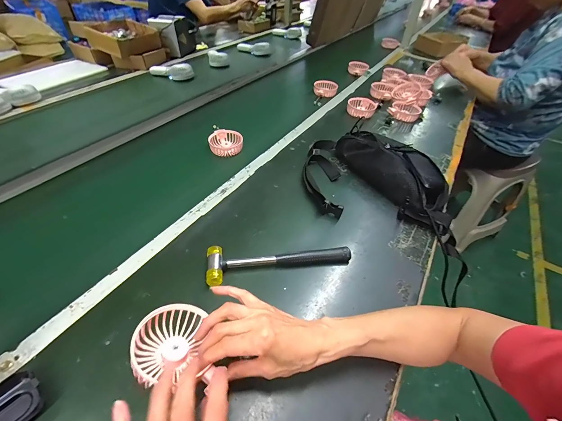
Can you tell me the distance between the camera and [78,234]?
0.526 metres

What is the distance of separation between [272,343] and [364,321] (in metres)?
0.131

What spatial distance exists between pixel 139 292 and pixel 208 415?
0.785ft

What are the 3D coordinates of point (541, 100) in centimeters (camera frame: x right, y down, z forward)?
(91.0, -38.5, 92.9)

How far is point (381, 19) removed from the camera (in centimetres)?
204.4

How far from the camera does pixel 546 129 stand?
0.997 metres

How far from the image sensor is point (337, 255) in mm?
451

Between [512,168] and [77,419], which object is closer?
[77,419]

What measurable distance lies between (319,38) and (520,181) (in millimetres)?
1163

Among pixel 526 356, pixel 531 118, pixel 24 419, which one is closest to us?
pixel 526 356

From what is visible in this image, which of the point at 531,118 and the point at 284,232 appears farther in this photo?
the point at 531,118

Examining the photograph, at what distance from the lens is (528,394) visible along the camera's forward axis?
24.0 centimetres

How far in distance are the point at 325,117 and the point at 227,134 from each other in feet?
0.966

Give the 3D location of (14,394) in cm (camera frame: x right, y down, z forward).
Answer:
(-29.9, 20.6, 29.7)

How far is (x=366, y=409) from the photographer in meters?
0.319

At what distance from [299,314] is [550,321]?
5.061 feet

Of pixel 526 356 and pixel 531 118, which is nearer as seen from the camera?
pixel 526 356

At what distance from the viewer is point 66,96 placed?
2.912ft

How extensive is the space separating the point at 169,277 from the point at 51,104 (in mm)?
839

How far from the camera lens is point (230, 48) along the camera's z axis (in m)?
1.336

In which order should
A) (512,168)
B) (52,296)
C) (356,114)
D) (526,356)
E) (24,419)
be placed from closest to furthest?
(526,356) → (24,419) → (52,296) → (356,114) → (512,168)

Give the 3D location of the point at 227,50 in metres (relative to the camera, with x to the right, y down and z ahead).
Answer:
(-0.269, -0.802, 1.326)

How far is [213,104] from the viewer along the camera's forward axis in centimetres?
95.4
